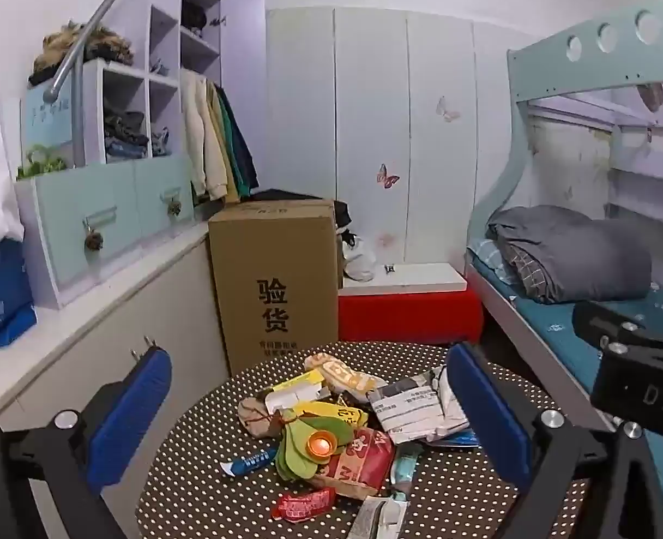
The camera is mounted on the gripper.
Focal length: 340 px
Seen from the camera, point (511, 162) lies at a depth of 1.69 metres.
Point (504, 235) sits 1.58 metres from the camera.
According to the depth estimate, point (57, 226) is 0.54 metres from the camera.
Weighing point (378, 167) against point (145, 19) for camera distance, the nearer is point (145, 19).
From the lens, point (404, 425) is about 0.35 metres away.
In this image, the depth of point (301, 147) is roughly 1.70 metres.
